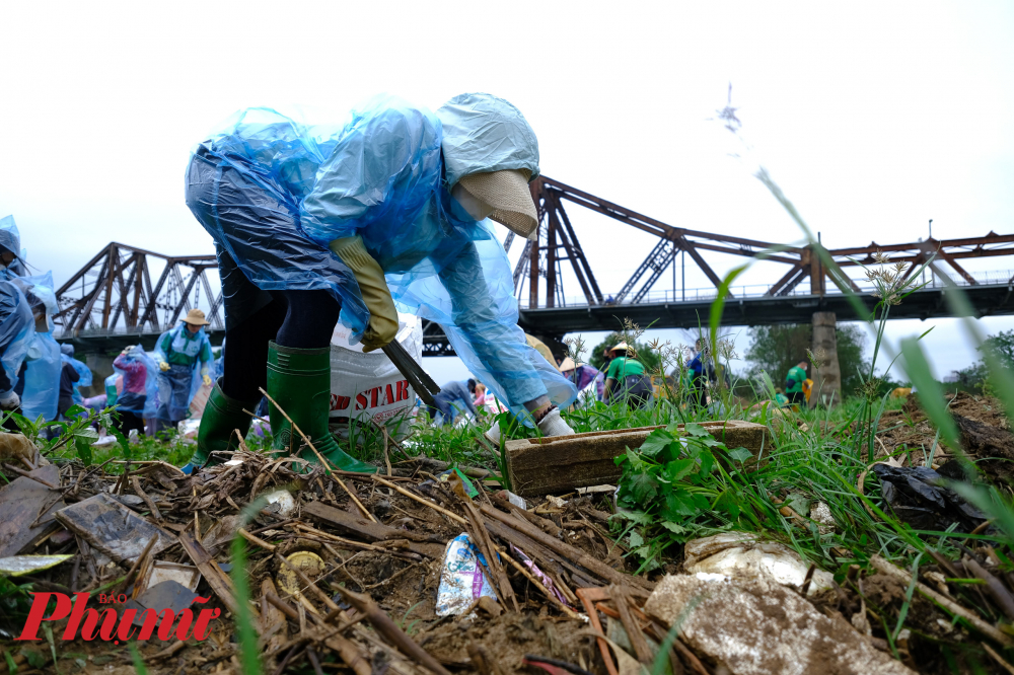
Checking: how far is the wood plank at (x=601, y=454) from my camera right now? Measure in feet. 4.9 ft
Tell me which of the green rubber boot at (x=305, y=404) and the black plastic bag is more distant from the lens. The green rubber boot
Determine the distance from the black plastic bag at (x=925, y=499) to the wood plank at (x=601, y=454). Measure in feet. 2.0 ft
If I set the wood plank at (x=601, y=454) beside the green rubber boot at (x=305, y=404), which one is bigger? The wood plank
